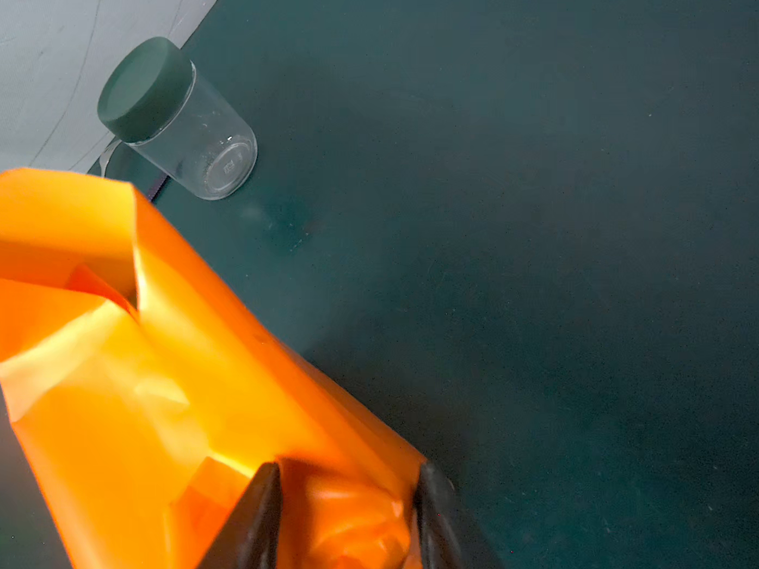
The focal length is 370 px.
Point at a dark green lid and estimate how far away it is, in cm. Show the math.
Location: (145, 91)
Edge pixels: (107, 127), (182, 53)
Span in the image = √((182 - 107)² + (127 - 53)²) = 105 px
Physical span ≈ 8.1 cm
Distance = focal length · physical span / span in the image = 370 · 8.1 / 105 = 28.5 cm
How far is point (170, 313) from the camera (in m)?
0.102
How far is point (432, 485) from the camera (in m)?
0.086
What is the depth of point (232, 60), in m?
0.465
